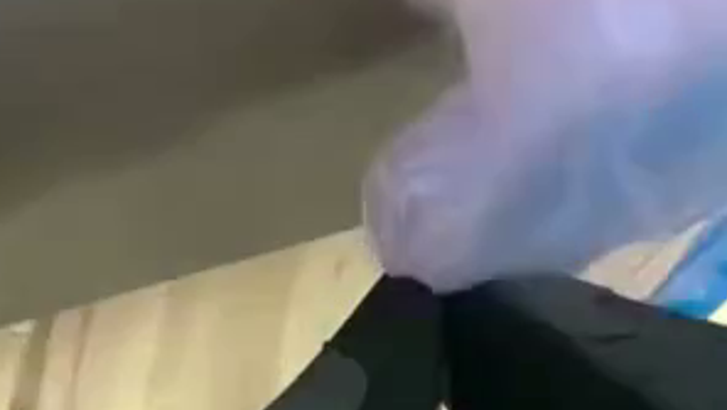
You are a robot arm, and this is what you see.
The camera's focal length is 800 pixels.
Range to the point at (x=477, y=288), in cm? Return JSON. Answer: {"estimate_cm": 9.1}
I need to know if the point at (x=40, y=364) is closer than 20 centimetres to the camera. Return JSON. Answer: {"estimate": false}
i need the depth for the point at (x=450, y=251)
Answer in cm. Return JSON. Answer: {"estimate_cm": 10.2}
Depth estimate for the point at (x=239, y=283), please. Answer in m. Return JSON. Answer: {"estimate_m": 0.289}
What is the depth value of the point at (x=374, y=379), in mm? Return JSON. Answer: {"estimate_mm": 70}
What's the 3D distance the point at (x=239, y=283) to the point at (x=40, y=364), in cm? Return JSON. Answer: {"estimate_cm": 7.4}
